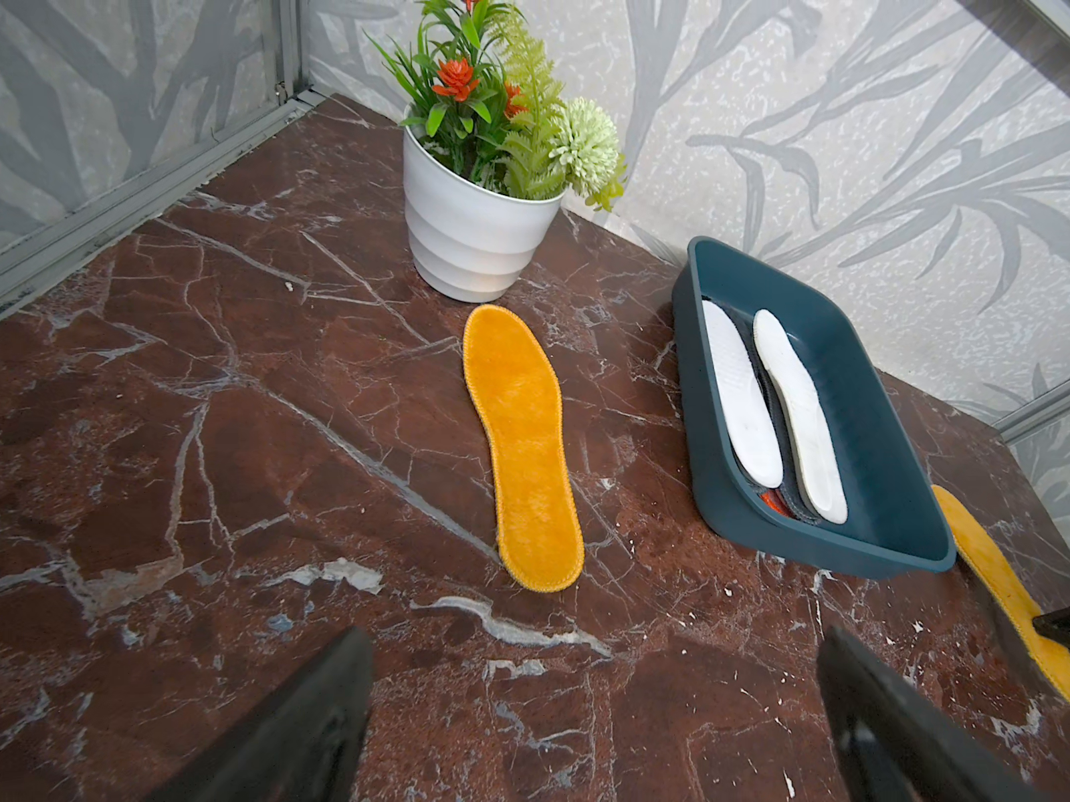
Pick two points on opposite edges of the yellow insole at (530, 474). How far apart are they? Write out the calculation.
Actual size ≈ 23.5 cm
Edge pixels: (497, 307), (553, 591)
Size in pixels = √((553 − 497)² + (591 − 307)²) = 289 px
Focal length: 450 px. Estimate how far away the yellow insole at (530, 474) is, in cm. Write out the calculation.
Distance from the camera = focal length × actual size ÷ size in pixels = 450 × 23.5 ÷ 289 = 36.6 cm
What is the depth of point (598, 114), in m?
0.34
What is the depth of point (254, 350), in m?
0.30
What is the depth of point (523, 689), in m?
0.25
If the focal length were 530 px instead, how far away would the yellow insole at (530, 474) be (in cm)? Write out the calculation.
Distance from the camera = focal length × actual size ÷ size in pixels = 530 × 23.5 ÷ 289 = 43.1 cm
